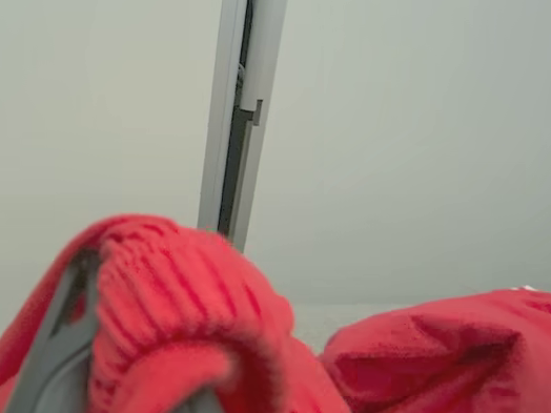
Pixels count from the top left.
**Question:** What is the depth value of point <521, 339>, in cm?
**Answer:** Approximately 26.9cm.

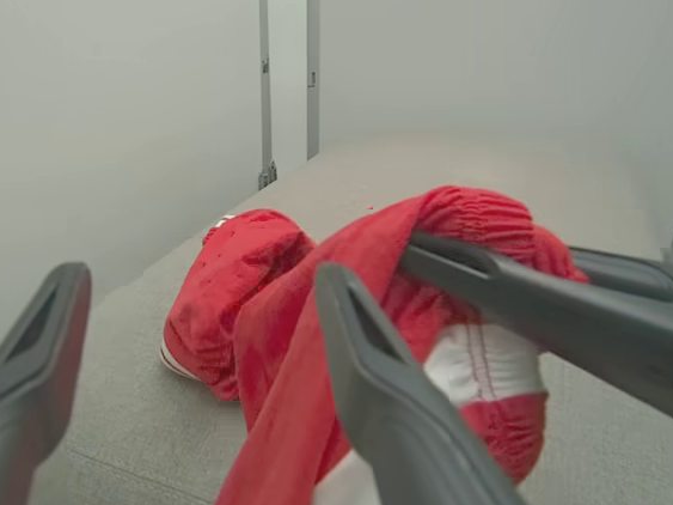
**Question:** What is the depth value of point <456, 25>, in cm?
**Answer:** Approximately 124.5cm.

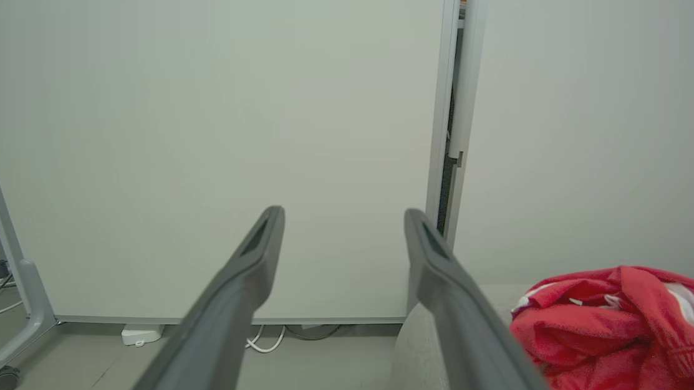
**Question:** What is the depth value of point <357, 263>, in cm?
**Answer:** Approximately 72.4cm.

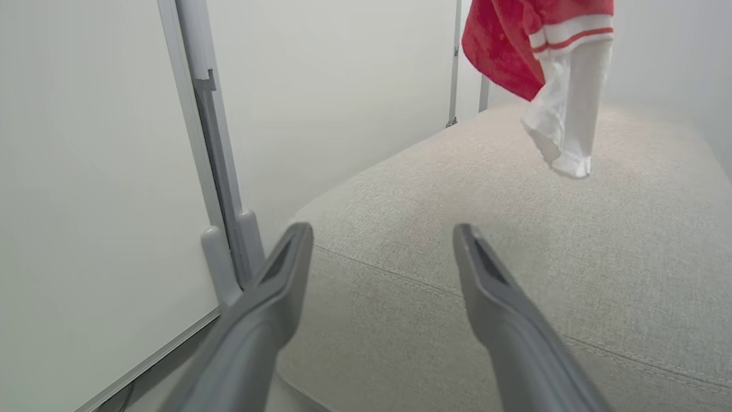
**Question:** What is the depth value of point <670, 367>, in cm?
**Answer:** Approximately 24.1cm.

